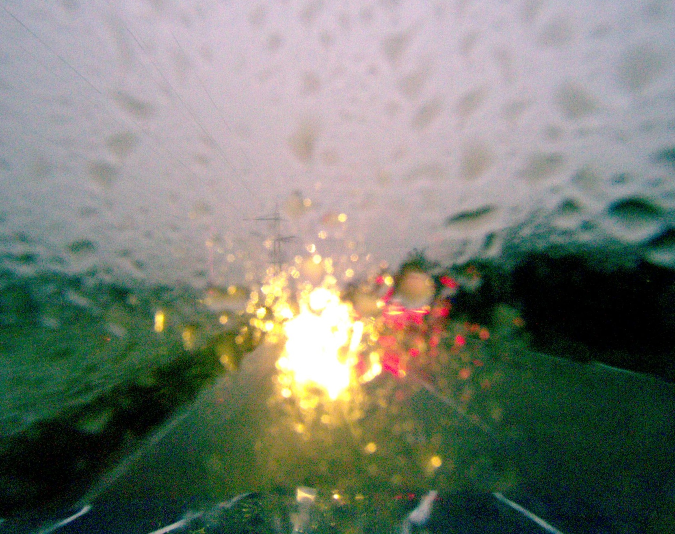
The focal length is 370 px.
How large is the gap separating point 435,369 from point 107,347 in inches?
1557

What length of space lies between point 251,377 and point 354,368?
2.53 metres

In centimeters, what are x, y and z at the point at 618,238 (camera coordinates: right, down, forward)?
(1053, -98, 1506)

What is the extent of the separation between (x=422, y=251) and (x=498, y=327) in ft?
98.1

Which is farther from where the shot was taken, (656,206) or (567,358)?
(656,206)

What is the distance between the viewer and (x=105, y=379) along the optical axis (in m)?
20.5

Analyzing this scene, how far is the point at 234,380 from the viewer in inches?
300

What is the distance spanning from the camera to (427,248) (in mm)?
50202

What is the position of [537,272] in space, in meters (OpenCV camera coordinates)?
(10.43, 0.41, 20.43)

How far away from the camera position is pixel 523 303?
800 inches

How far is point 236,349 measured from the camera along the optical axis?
501 inches

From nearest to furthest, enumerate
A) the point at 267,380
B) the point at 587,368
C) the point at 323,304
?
1. the point at 267,380
2. the point at 587,368
3. the point at 323,304

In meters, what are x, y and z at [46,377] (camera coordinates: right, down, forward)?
(-18.89, 7.12, 21.95)

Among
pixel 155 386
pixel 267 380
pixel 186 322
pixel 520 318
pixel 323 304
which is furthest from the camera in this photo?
pixel 186 322

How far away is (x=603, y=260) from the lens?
14.8 metres

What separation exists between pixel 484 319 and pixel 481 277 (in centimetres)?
327

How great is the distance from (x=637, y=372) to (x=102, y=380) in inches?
946

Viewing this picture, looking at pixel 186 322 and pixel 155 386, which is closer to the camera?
pixel 155 386

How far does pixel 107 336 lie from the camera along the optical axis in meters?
47.8

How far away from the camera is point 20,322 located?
7384cm

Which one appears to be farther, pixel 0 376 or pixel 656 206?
pixel 0 376

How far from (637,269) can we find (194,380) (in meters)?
14.9

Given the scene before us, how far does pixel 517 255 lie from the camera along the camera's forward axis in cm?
2485
